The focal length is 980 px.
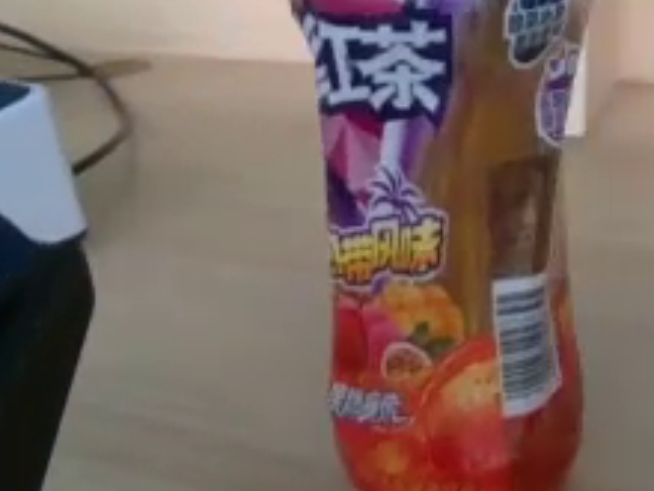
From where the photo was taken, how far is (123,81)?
2.187 feet

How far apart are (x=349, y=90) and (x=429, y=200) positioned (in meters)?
0.03

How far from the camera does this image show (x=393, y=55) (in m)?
0.19

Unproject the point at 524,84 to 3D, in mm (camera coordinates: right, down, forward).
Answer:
(40, -32, 193)

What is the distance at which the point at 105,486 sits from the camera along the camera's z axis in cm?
27.0

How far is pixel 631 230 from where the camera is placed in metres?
0.38

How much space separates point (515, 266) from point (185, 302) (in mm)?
184

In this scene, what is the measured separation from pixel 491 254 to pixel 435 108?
0.04 meters

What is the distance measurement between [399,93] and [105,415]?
6.30 inches

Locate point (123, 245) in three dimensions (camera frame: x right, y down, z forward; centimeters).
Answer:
(-8.5, 0.0, 42.1)

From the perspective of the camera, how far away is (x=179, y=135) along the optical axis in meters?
0.55

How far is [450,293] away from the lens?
0.683ft

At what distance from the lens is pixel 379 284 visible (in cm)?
21.1

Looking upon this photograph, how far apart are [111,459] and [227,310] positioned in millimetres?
90

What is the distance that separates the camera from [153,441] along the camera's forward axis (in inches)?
11.29

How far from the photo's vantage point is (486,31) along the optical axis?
18.5 centimetres

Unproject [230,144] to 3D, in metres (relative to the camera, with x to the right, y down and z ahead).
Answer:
(-0.050, -0.053, 0.529)

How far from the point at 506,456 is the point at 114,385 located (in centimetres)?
14.7
